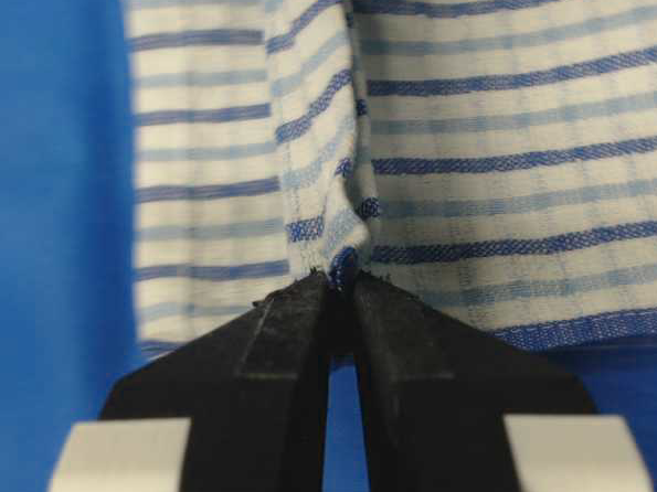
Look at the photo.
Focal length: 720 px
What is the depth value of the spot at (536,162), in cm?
Its depth is about 20.3 centimeters.
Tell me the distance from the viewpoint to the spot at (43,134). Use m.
0.235 meters.
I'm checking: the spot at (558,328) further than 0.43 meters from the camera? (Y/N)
N
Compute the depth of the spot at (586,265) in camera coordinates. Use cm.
Looks like 19.7 centimeters.
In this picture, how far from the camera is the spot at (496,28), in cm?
Looks like 21.6 centimeters.
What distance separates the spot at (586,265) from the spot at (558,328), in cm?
About 1.9 centimeters.
